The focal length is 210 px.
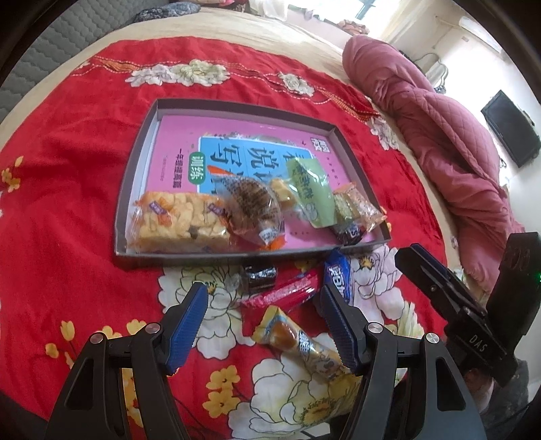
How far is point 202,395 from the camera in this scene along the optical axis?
0.12 meters

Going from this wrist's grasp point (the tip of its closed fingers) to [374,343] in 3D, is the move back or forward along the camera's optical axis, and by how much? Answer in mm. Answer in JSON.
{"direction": "back", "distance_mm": 64}

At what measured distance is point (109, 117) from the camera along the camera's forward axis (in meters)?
0.20

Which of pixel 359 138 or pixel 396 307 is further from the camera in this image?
pixel 359 138

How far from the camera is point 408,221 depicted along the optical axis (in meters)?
0.34

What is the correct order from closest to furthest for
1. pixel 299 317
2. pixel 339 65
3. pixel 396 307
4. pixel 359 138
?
pixel 299 317 → pixel 396 307 → pixel 359 138 → pixel 339 65

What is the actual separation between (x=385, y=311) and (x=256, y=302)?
0.17 m

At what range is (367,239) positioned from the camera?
0.26 metres

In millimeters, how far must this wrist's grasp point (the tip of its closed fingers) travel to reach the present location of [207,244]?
63

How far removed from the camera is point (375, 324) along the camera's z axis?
0.07 meters

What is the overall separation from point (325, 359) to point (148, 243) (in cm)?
17.7

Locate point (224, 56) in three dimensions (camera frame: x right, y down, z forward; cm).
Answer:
(-10.3, -43.5, 37.3)

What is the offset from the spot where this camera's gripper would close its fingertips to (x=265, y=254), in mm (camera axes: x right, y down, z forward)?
(-1, -16, 43)

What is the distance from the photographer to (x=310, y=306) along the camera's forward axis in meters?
0.20

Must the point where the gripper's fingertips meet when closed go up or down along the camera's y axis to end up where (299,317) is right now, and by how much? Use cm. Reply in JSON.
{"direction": "down", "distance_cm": 5.0}

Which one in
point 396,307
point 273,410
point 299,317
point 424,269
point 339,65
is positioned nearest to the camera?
point 424,269

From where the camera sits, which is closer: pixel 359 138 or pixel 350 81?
pixel 359 138

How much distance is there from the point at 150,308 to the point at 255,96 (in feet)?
1.20

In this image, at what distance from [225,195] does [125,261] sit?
0.10 metres

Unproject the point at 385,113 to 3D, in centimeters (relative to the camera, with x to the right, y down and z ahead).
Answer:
(46.3, -46.2, 61.9)

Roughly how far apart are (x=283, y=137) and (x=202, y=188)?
0.16 meters

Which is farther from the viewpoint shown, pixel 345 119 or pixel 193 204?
pixel 345 119

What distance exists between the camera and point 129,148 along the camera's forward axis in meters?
0.20

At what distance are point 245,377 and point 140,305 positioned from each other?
0.11 metres

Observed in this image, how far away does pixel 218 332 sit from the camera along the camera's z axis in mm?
161

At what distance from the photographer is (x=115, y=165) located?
0.18 metres

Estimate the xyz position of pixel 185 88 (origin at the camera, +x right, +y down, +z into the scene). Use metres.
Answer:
(-0.144, -0.255, 0.286)
